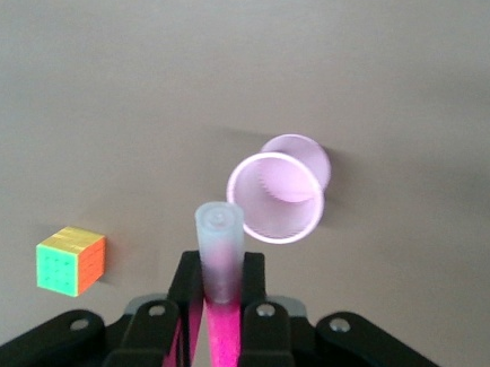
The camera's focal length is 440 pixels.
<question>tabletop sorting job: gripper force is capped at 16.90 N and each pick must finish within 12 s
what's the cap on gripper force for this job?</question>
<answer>the gripper force is capped at 16.90 N.</answer>
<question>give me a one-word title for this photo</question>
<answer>gripper</answer>
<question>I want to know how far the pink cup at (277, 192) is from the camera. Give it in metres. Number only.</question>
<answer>0.501</answer>
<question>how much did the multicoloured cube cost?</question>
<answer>can't tell from the photo</answer>
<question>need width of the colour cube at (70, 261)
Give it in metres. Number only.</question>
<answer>0.085</answer>
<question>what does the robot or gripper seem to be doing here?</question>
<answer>it looks like it's holding a pink marker-like object near a cup, maybe to put it in.</answer>
